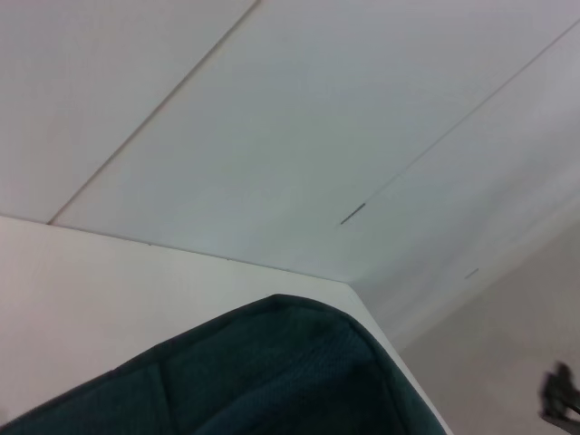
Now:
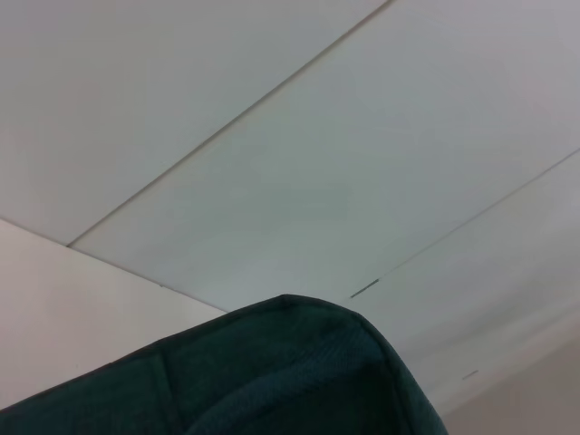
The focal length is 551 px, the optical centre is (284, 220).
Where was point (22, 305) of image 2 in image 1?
[13, 290]
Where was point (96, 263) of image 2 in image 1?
[81, 234]
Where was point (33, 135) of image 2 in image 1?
out of view
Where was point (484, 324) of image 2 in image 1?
[480, 225]
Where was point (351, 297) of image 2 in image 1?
[341, 224]
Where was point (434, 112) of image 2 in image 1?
[392, 34]
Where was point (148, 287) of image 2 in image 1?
[137, 248]
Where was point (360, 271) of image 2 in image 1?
[346, 198]
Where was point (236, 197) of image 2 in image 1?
[205, 151]
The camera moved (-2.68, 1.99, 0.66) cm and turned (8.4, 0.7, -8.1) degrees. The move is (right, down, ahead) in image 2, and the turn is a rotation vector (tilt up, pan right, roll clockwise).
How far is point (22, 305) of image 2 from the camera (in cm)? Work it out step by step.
In image 1: (13, 290)
Lens distortion: small
With the camera's turn undone = (13, 290) rotated by (-8.4, -0.7, 8.1) degrees = (-15, 333)
Disparity in x = -15 - 22 = -37 px
Pixels from centre = -15 - 284 = -299 px
Depth = (focal length * move right - pixels from centre * move ahead) / disparity = (551 * (-2.68) - (-299) * 0.66) / (-37) = (-1476.68 - (-197.34)) / (-37) = -1279.34 / (-37) = 34.6 cm
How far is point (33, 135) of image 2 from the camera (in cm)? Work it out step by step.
In image 1: out of view, so can't triangulate
Depth by eye: about 33.8 cm
